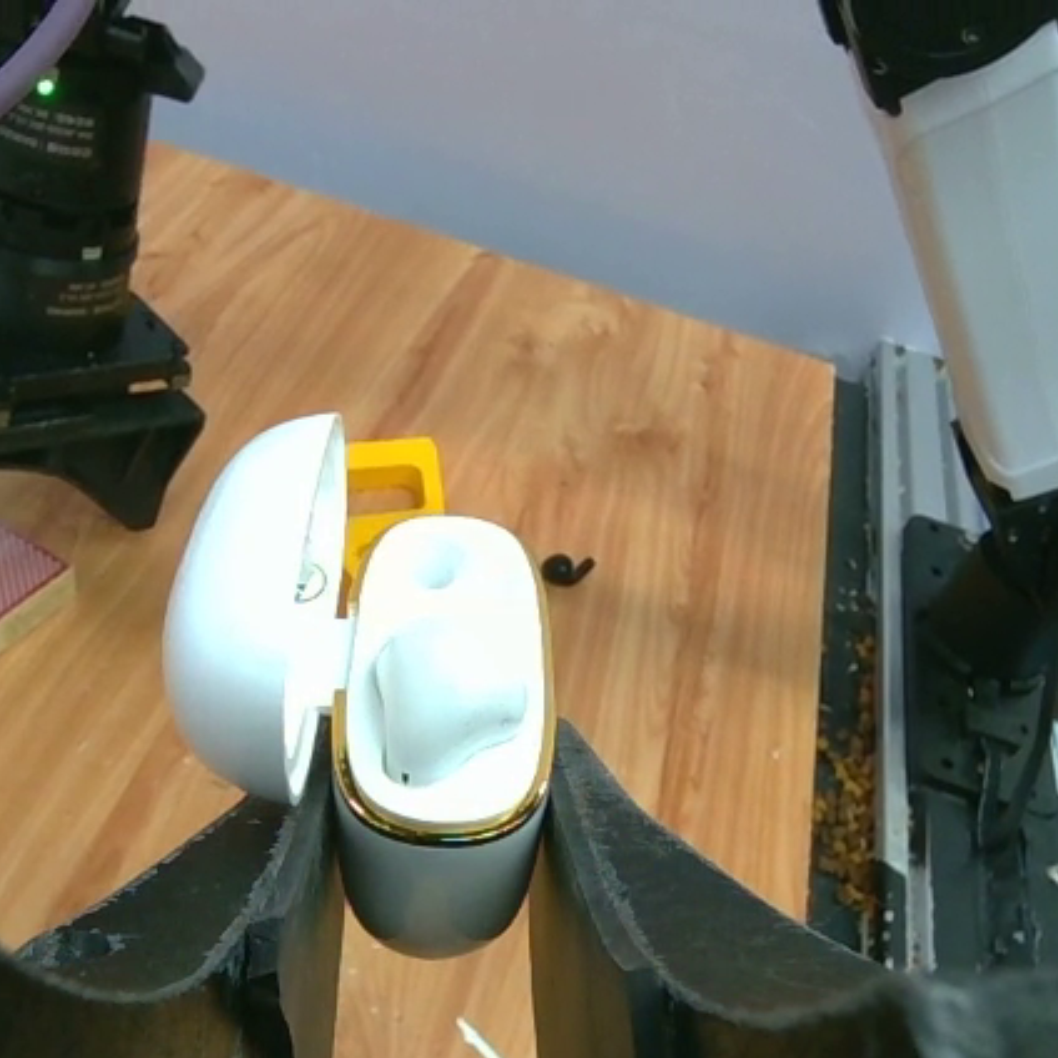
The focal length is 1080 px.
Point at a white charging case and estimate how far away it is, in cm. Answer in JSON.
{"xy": [422, 672], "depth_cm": 10.6}
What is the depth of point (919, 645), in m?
0.559
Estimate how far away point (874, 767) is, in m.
0.519
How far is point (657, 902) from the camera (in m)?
0.087
